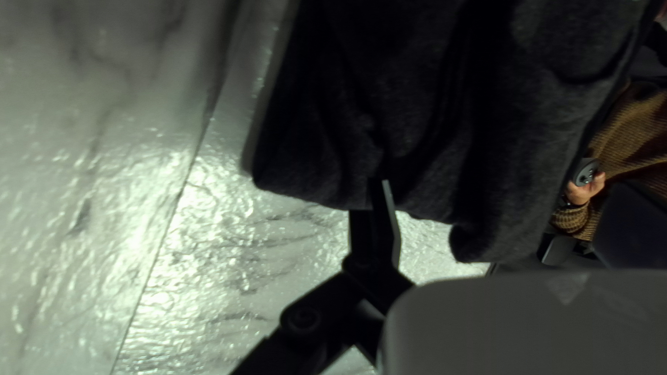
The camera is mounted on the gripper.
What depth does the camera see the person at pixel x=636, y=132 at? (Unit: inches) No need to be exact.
Approx. 41 in
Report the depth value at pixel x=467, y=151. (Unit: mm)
Approx. 146 mm
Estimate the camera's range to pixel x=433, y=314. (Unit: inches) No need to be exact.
Approx. 3 in
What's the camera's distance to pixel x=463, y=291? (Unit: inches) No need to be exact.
Approx. 3 in
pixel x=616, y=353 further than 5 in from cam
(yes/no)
No
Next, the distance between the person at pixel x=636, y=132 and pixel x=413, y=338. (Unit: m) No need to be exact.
Approx. 1.29 m
